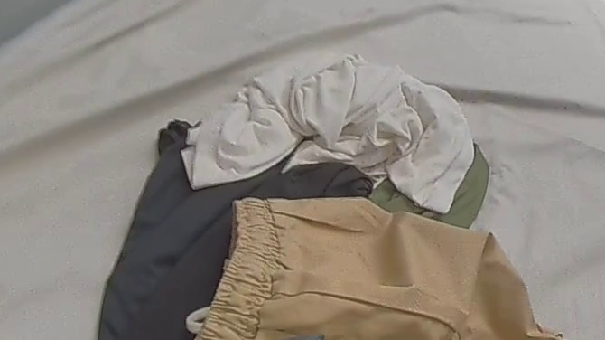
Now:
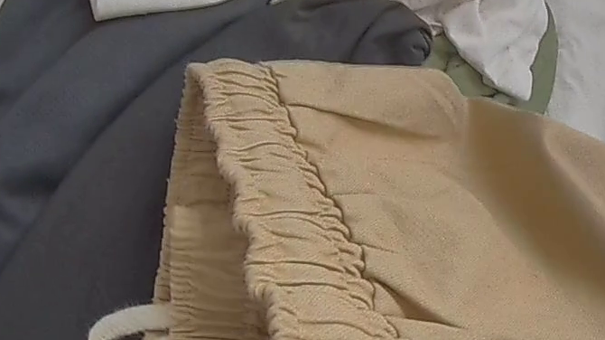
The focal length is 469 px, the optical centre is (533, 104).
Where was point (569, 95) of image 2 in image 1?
[496, 207]
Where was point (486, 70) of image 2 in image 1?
[414, 197]
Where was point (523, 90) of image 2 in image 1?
[443, 207]
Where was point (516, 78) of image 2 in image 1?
[438, 200]
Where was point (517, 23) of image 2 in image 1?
[441, 164]
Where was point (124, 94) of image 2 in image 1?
[208, 221]
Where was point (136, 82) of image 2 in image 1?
[214, 215]
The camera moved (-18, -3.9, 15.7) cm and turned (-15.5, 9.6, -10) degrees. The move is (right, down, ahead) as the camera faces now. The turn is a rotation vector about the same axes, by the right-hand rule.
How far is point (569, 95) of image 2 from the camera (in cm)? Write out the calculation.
Match in image 1: (496, 207)
Lens distortion: small
Without the rotation = (496, 207) rotated by (15.5, -9.6, 10) degrees = (410, 65)
Disparity in x = 410 - 569 = -159 px
Pixels from centre = 410 - 533 = -123 px
Depth = (focal length · move right - pixels from centre · move ahead) / disparity = (469 · (-18) - (-123) · 15.7) / (-159) = (-8442 - (-1931.1)) / (-159) = -6510.9 / (-159) = 40.9 cm
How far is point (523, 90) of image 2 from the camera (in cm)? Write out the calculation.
Match in image 1: (443, 207)
Lens distortion: small
Without the rotation = (443, 207) rotated by (15.5, -9.6, 10) degrees = (354, 56)
Disparity in x = 354 - 523 = -169 px
Pixels from centre = 354 - 533 = -179 px
Depth = (focal length · move right - pixels from centre · move ahead) / disparity = (469 · (-18) - (-179) · 15.7) / (-169) = (-8442 - (-2810.3)) / (-169) = -5631.7 / (-169) = 33.3 cm
